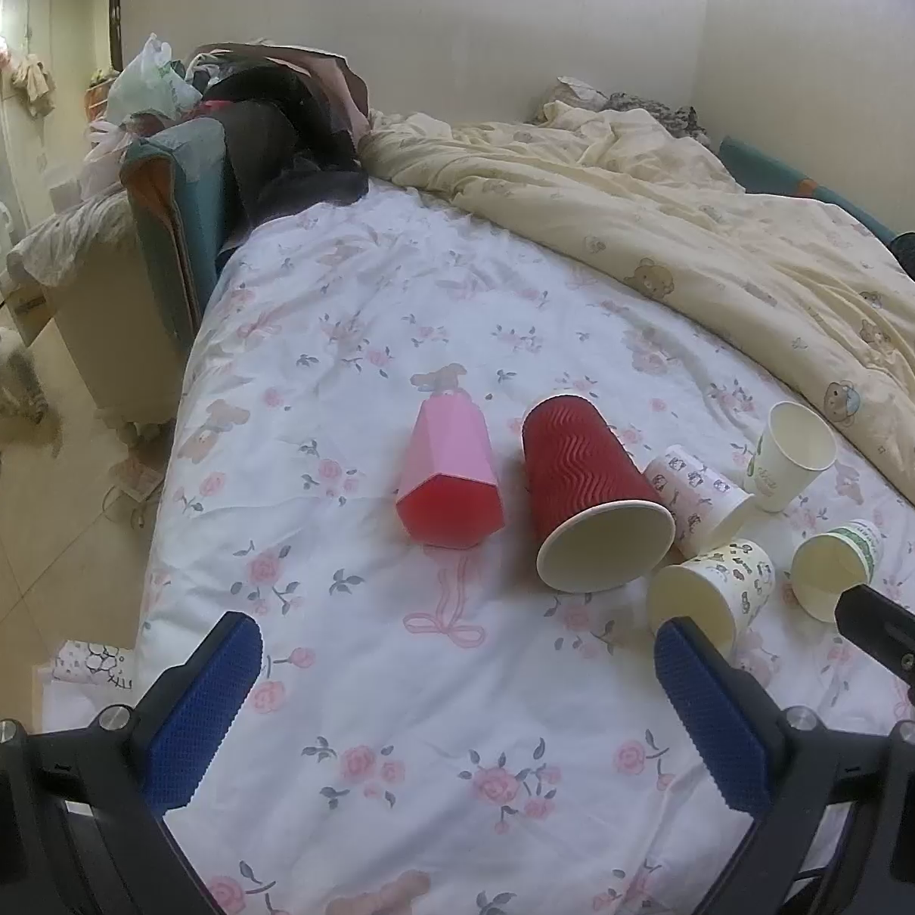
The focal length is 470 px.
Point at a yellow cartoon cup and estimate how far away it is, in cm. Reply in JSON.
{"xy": [719, 587], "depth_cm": 22.4}
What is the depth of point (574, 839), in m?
0.18
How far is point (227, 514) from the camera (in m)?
0.28
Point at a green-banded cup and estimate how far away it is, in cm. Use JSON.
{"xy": [836, 560], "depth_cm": 25.8}
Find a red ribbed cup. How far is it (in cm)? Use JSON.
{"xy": [587, 500], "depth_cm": 24.5}
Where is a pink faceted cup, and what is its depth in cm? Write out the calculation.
Location: (451, 477)
Opposite edges: (399, 481), (492, 462)
Span in the image = √((492 - 399)² + (481 - 462)²) = 95 px
Physical span ≈ 5.7 cm
Depth = focal length × physical span / span in the image = 470 × 5.7 / 95 = 28.2 cm
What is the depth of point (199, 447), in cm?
31.2
